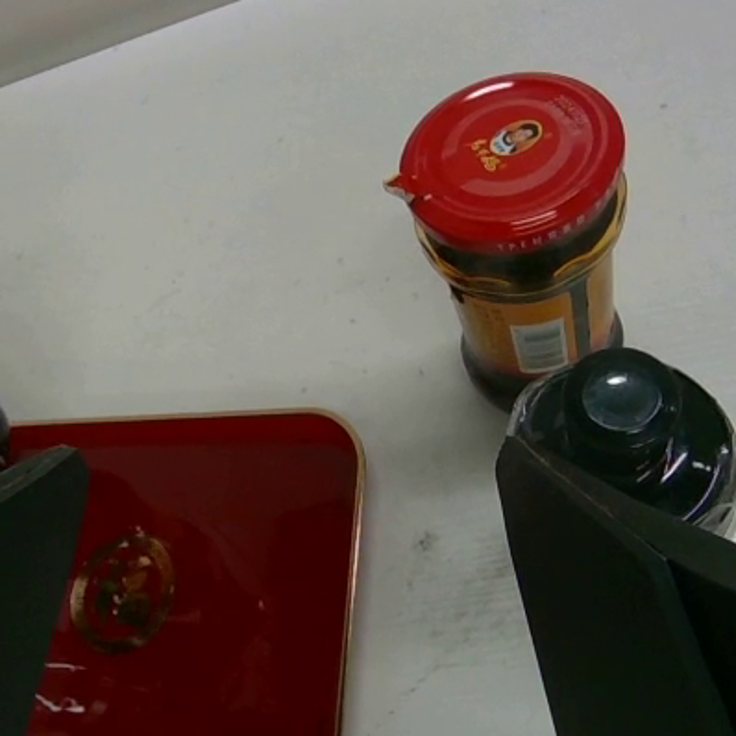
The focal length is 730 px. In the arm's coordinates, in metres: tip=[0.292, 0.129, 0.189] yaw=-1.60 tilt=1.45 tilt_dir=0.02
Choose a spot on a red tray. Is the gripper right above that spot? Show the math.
Red tray: at (193, 681)
Spot straight below the gripper: (458, 632)
Gap right in the picture: about -0.113 m
Gap up in the picture: about -0.011 m
Picture right, in the arm's axes = (cos(yaw), sin(yaw)) = (cos(-1.60), sin(-1.60)) = (-0.029, -1.000)
Picture up, in the arm's axes = (-sin(yaw), cos(yaw)) = (1.000, -0.029)
Move = gap right * picture right + gap up * picture up = -0.113 * (-0.029, -1.000) + (-0.011) * (1.000, -0.029) = (-0.008, 0.113) m
Goal = tip + move = (0.292, 0.129) + (-0.008, 0.113) = (0.284, 0.242) m
Length of the move = sqrt((-0.008)^2 + 0.113^2) = 0.113 m
Lined up (within 0.02 m)? 0.113 >= 0.02, so no
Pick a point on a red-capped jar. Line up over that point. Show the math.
Red-capped jar: at (509, 182)
Spot straight below the gripper: (458, 632)
Gap right in the picture: about 0.053 m
Gap up in the picture: about 0.093 m
Picture right, in the arm's axes = (cos(yaw), sin(yaw)) = (cos(-1.60), sin(-1.60)) = (-0.029, -1.000)
Picture up, in the arm's axes = (-sin(yaw), cos(yaw)) = (1.000, -0.029)
Move = gap right * picture right + gap up * picture up = 0.053 * (-0.029, -1.000) + 0.093 * (1.000, -0.029) = (0.091, -0.056) m
Goal = tip + move = (0.292, 0.129) + (0.091, -0.056) = (0.383, 0.073) m
Length of the move = sqrt(0.091^2 + (-0.056)^2) = 0.107 m
Lined up before the move (within 0.02 m)? 0.107 >= 0.02, so no
